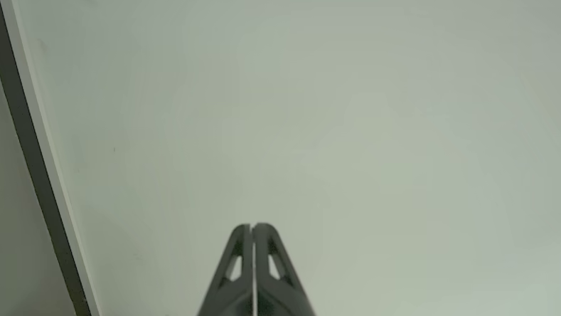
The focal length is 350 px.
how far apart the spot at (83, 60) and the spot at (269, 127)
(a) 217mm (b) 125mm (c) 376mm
c
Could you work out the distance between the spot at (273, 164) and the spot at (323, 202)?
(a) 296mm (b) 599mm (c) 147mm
c
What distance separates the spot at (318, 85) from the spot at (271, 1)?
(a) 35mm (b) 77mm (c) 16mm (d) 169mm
d
